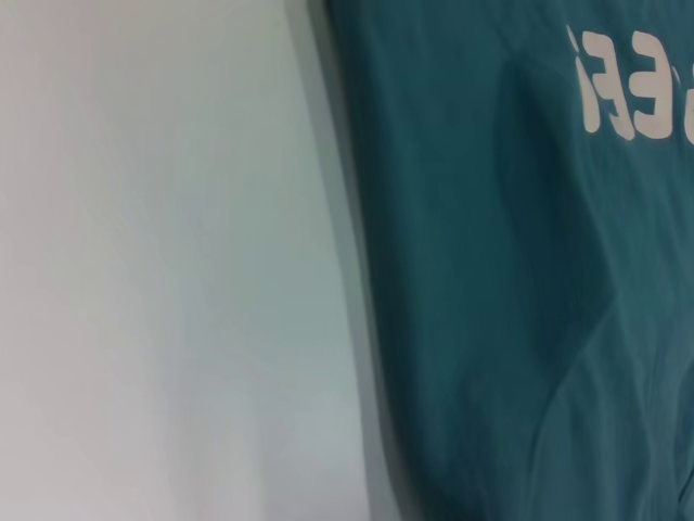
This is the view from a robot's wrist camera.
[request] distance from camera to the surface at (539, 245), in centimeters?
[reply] 24.5 centimetres
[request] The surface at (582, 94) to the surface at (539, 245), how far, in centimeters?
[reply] 9.0 centimetres
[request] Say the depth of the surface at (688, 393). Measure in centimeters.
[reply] 31.5 centimetres
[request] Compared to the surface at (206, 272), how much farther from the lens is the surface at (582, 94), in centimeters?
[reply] 12.5 centimetres
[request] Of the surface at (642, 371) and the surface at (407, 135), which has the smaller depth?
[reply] the surface at (407, 135)
